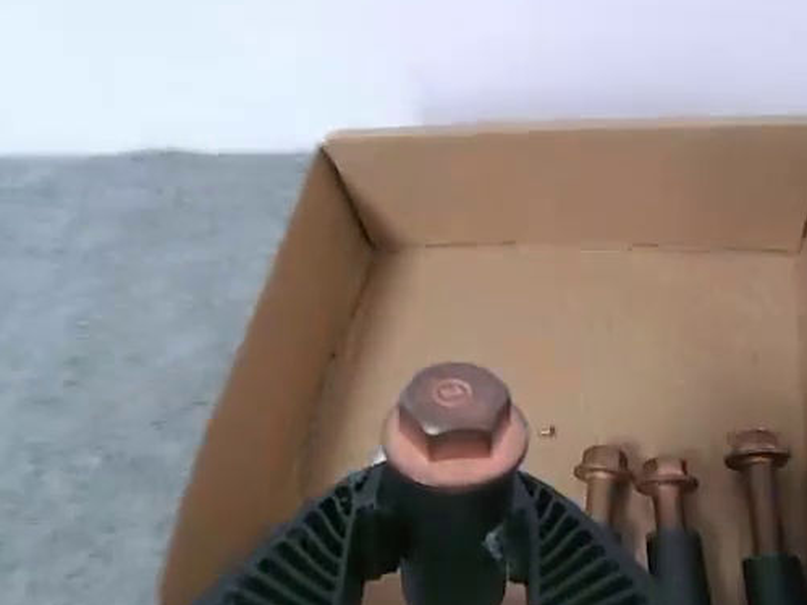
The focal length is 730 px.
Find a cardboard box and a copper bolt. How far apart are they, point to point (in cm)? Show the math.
Cardboard box: at (655, 277), depth ≈ 30.9 cm
Copper bolt: at (756, 455), depth ≈ 24.7 cm
Gap in the image plane ≈ 7.1 cm
Depth gap = 30.9 − 24.7 = 6.2 cm
Distance = √(gap in the image plane² + depth gap²) = √(7.1² + 6.2²) = 9.4 cm
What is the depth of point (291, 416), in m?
0.270
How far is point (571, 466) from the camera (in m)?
0.273
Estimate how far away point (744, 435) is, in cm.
25.3
